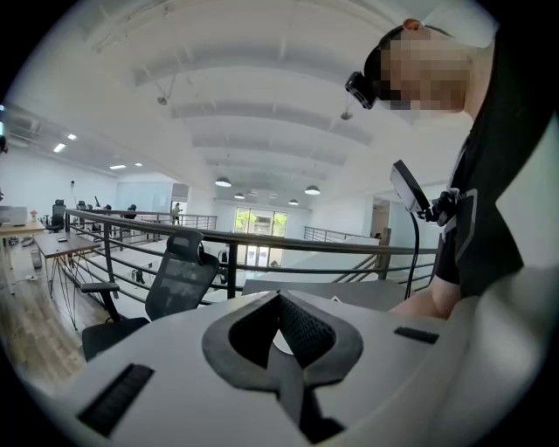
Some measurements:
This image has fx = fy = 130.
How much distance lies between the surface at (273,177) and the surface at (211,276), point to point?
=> 6.27 m
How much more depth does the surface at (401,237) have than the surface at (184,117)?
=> 1.15 m
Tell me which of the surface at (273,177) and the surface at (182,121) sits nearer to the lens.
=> the surface at (182,121)
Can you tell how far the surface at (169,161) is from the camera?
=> 3.07 m
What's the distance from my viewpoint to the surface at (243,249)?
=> 8.02 m
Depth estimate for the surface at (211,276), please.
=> 0.61 m
